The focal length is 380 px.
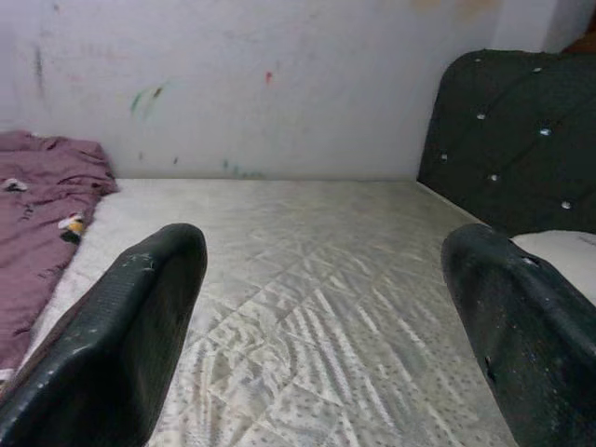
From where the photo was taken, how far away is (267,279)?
861 mm

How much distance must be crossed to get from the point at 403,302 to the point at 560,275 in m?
0.806

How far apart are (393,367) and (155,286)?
66.3cm

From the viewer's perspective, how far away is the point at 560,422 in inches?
2.41

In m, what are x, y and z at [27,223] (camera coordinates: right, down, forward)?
(-0.658, -0.001, 0.916)

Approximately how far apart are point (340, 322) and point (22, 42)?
1214 millimetres

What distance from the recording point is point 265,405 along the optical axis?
22.20 inches

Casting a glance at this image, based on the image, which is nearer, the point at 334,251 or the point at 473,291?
the point at 473,291

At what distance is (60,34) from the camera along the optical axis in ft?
3.723

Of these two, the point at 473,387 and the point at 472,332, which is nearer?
the point at 472,332

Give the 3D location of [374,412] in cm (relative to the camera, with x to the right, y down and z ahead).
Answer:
(11.4, 28.5, 57.1)

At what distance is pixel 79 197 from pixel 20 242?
0.813 feet

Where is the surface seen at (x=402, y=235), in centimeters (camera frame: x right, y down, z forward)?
(31.5, 3.6, 115.5)

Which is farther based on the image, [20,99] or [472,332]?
[20,99]

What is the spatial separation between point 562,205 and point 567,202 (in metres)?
0.014

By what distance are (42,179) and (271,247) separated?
0.698 metres

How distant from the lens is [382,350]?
2.272 feet

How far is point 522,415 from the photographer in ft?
0.227

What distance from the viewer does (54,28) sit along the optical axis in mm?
1124

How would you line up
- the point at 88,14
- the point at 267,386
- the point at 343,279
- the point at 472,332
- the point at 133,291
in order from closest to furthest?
1. the point at 133,291
2. the point at 472,332
3. the point at 267,386
4. the point at 343,279
5. the point at 88,14

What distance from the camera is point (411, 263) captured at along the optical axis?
100.4 centimetres

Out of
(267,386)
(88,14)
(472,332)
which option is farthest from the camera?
(88,14)

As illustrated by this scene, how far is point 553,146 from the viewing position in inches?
41.72
